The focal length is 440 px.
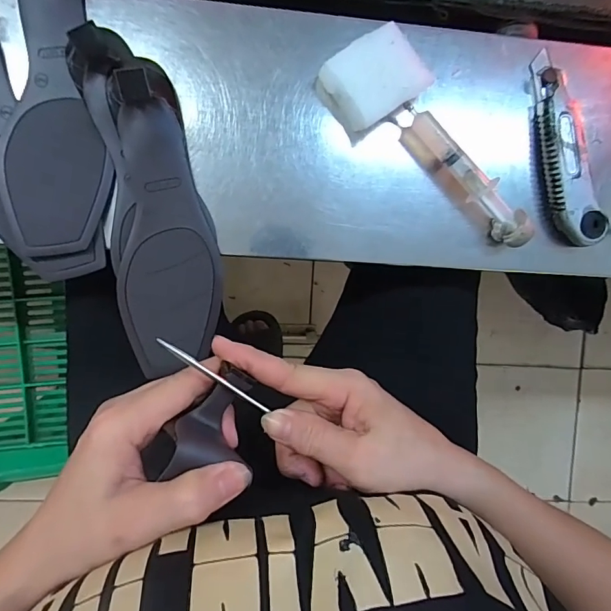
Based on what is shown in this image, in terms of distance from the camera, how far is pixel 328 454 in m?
0.245

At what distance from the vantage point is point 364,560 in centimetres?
19.1

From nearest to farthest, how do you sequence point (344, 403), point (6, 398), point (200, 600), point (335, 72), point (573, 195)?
1. point (200, 600)
2. point (344, 403)
3. point (335, 72)
4. point (573, 195)
5. point (6, 398)

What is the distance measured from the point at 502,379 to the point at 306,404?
1249mm

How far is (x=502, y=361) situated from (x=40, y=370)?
3.956ft

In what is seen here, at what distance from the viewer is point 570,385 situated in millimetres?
1318

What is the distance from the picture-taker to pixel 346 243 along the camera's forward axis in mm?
361

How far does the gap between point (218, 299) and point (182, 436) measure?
5.65 inches

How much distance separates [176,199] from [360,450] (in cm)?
22.9

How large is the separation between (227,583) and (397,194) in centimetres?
29.4

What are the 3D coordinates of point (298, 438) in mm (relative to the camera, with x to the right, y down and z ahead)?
(-4, 76, 251)

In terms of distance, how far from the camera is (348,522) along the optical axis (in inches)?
8.17

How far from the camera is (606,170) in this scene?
0.384 metres

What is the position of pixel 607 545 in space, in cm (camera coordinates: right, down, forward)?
(20.5, 16.3, 29.9)

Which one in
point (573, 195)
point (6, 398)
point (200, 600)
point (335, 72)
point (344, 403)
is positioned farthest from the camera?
point (6, 398)

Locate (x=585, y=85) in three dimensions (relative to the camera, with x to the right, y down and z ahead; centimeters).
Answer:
(24.9, -19.6, 38.1)

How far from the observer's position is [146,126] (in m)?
0.323

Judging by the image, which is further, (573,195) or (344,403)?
(573,195)

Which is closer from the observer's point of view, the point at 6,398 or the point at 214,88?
the point at 214,88

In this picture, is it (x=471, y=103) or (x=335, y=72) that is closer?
(x=335, y=72)

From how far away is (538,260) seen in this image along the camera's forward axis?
38.7 centimetres

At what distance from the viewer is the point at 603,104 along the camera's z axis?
0.381 meters

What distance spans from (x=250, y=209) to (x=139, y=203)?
85 millimetres
